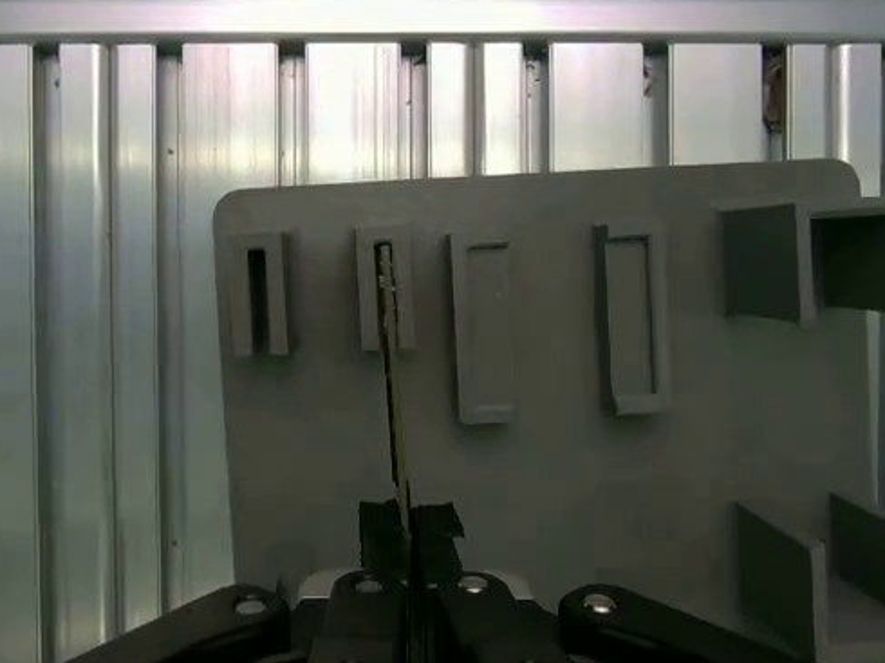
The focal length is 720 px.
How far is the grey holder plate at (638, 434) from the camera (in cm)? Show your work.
Physical size ≈ 20.5 cm
Edge pixels: (229, 436), (867, 410)
Apparent size = √((867 − 229)² + (436 − 410)²) = 639 px
Depth = focal length × physical size ÷ apparent size = 720 × 20.5 ÷ 639 = 23.1 cm
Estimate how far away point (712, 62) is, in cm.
23.3
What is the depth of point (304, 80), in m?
0.234
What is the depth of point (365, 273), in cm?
21.8
